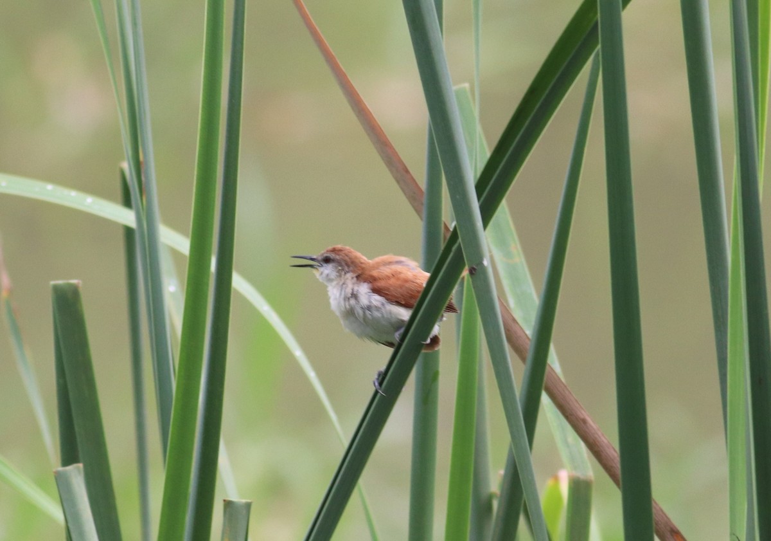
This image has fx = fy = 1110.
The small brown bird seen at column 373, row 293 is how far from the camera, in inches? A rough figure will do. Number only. 28
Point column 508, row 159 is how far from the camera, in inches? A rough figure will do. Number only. 18
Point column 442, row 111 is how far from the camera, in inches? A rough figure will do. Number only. 18
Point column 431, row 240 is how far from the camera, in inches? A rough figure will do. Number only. 22
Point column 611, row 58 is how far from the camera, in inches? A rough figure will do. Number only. 17
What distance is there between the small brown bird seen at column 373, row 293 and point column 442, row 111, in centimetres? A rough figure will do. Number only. 27
